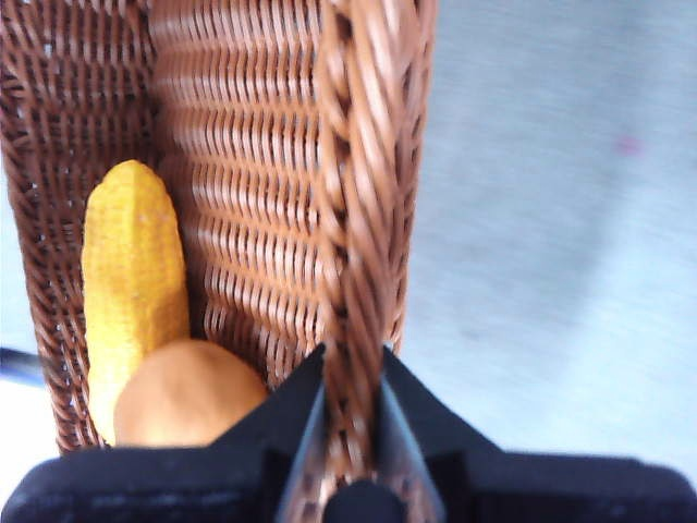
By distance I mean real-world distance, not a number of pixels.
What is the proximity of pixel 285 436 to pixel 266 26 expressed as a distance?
160 mm

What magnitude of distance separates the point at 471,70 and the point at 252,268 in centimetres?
17.7

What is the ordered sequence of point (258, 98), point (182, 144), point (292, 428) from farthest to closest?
point (182, 144)
point (258, 98)
point (292, 428)

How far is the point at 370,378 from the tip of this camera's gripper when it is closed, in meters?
0.026

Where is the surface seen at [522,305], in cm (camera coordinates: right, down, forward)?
(9.8, 2.7, 29.1)

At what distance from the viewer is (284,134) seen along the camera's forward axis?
187mm

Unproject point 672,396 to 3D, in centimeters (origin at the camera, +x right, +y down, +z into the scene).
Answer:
(17.5, 7.6, 27.4)

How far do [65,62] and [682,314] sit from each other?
1.089ft

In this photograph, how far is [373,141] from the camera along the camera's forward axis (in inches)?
3.90

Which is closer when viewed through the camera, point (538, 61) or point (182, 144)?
point (182, 144)

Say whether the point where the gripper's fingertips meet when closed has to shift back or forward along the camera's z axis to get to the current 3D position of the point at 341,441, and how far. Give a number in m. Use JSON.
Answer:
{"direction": "back", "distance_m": 0.023}

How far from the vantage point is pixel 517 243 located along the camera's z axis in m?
0.288

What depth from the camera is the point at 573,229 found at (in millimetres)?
278

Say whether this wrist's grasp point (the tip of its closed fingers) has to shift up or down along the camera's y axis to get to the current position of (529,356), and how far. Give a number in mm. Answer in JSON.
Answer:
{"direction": "down", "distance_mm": 32}

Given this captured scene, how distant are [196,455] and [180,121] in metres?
0.195

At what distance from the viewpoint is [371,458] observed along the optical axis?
100 mm

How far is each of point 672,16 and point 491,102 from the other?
0.320 feet

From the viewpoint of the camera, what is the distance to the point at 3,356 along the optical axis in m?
0.416

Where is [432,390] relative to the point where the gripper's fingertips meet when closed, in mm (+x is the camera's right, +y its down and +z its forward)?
(48, 57, 179)

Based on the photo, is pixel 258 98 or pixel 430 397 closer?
pixel 430 397

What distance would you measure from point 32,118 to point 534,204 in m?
0.255

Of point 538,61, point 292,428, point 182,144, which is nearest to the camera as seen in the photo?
point 292,428

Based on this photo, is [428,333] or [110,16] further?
[428,333]

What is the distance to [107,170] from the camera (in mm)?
235

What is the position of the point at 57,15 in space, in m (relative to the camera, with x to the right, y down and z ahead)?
(-0.132, -0.108, 0.216)

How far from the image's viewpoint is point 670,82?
25.7cm

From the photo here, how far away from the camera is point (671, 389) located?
27.3 cm
